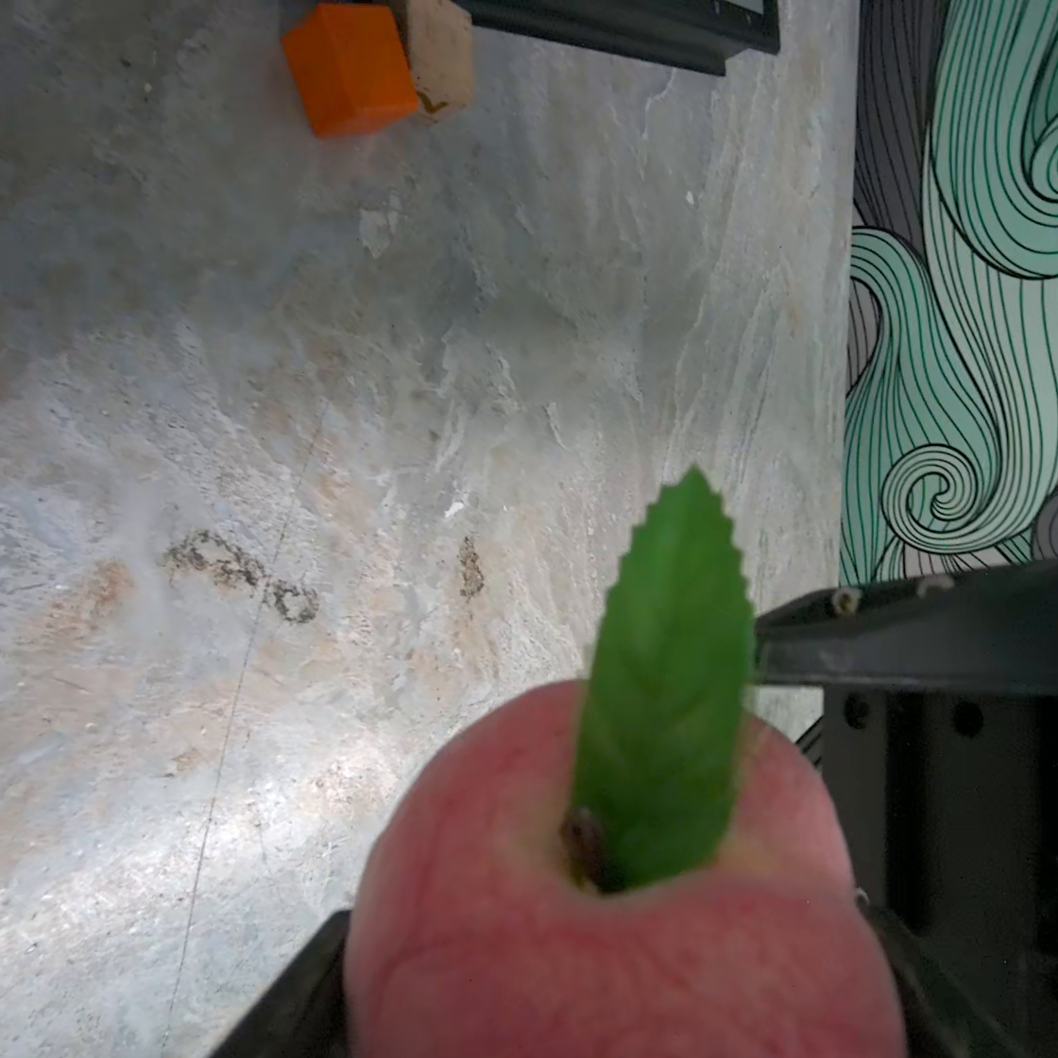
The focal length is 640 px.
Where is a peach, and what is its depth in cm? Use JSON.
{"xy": [778, 1045], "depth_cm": 5.8}
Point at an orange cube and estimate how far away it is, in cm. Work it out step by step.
Location: (344, 49)
Edges: (297, 84), (402, 49)
Apparent span = √((402 - 297)² + (84 - 49)²) = 111 px
True span ≈ 3.9 cm
Depth = focal length · true span / apparent span = 640 · 3.9 / 111 = 22.5 cm
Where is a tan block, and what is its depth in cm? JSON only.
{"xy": [438, 76], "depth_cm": 24.1}
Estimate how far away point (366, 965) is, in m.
0.065
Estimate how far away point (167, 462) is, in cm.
21.2
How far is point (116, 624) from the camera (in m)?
0.208
